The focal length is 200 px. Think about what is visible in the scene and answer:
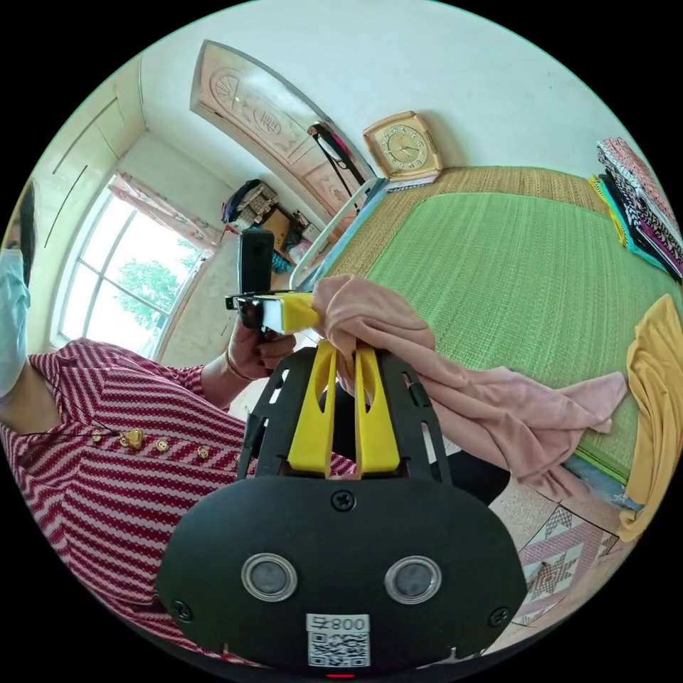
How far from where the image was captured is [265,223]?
171.0cm

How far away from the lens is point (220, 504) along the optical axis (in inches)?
1.55

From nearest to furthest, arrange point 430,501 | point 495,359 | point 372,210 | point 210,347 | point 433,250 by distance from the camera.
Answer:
1. point 430,501
2. point 495,359
3. point 433,250
4. point 372,210
5. point 210,347

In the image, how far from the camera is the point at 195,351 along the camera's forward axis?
2365mm

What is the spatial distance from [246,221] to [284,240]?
48.5cm

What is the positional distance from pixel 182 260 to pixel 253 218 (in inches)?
49.77

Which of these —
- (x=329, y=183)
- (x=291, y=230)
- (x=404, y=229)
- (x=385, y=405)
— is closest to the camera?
(x=385, y=405)

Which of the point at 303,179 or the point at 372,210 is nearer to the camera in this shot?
the point at 372,210

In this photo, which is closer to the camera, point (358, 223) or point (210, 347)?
point (358, 223)

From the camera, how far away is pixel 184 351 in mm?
2277

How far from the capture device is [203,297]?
2.171m

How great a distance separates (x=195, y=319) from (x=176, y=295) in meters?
0.441

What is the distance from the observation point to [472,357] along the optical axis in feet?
1.232

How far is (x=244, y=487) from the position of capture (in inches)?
1.78

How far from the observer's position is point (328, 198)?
1.460 meters

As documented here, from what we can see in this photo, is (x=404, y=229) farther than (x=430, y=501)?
Yes

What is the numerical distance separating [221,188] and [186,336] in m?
1.956

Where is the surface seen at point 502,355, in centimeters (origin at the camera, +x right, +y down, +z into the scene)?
(32.5, 1.6, 33.4)

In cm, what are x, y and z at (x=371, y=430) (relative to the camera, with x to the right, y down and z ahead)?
(1.0, 3.0, 7.0)

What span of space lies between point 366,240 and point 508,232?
0.551 meters

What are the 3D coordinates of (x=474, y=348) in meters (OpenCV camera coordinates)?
(0.281, 0.002, 0.380)

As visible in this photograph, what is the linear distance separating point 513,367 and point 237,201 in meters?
2.148

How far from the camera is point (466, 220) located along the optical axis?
0.498 m
